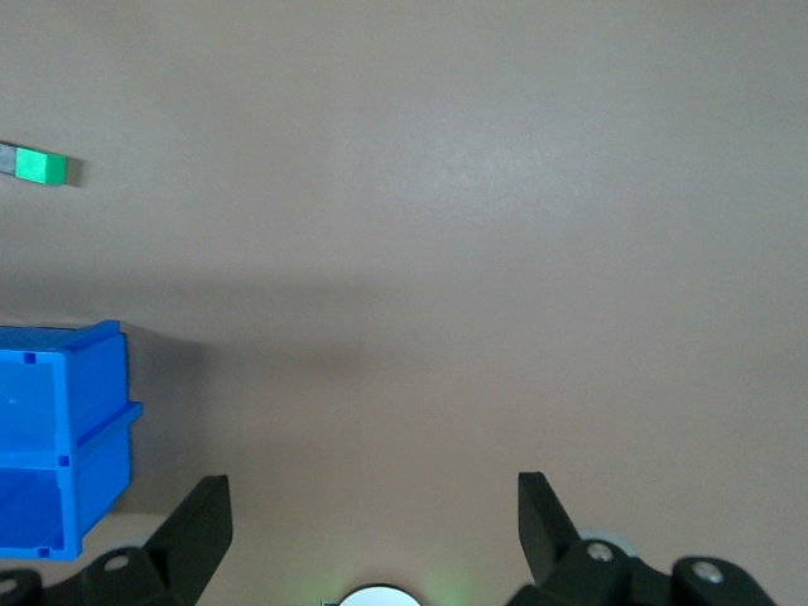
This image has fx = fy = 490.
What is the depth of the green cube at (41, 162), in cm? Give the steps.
Physical size ≈ 3.8 cm
Edge pixels: (38, 182), (44, 151)
Apparent size = √((44 - 38)² + (182 - 151)²) = 32 px
Depth = focal length · physical size / apparent size = 490 · 3.8 / 32 = 58.2 cm
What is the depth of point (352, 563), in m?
0.727
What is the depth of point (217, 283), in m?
0.649
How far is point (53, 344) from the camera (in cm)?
55.6
